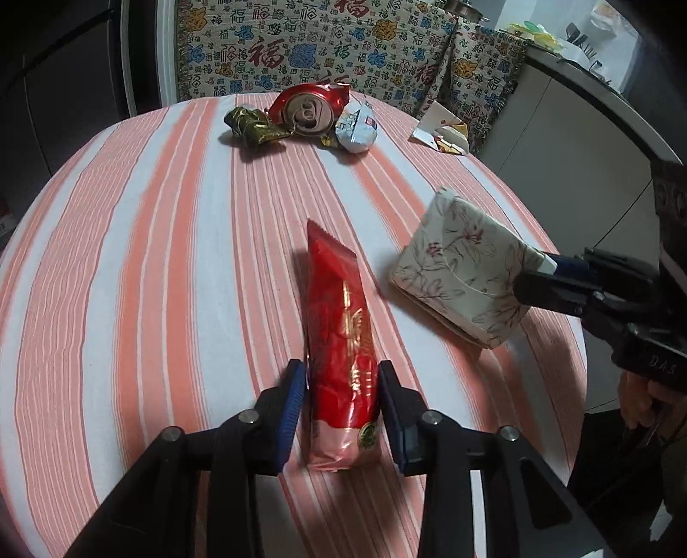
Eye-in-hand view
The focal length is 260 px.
Less than 30 centimeters between the lens and the orange-striped cloth at (128,257)?
a: Yes
b: No
-> a
What's the camera depth reading for the white-blue packet at (356,128)?
a: 21.9 centimeters
b: 40.6 centimeters
-> a
What's the distance from my viewpoint to the long red snack wrapper at (341,338)?
a: 43.5 centimeters
b: 21.9 centimeters
c: 11.0 centimeters
d: 5.5 centimeters
-> c
What's the depth to the spot at (255,425)?
a: 2.0 centimeters
b: 7.3 centimeters
c: 3.8 centimeters
-> b
Using depth, how far is the gold wrapper at (253,127) from the spot at (408,396)?
a: 24.5 centimeters
b: 49.9 centimeters
c: 101.9 centimeters
-> a
I want to know how far the gold wrapper at (253,127) is from the camera.
a: 10.2 centimeters
b: 19.7 centimeters
c: 38.2 centimeters
-> b
How do the crushed red can at (307,110) and the torn white carton at (442,130) compare, which is closer to the camera?
a: the torn white carton
b: the crushed red can
-> b
please estimate depth for the spot at (366,248)
a: 17.7 centimeters
b: 64.8 centimeters
c: 33.9 centimeters
d: 123.8 centimeters
-> a
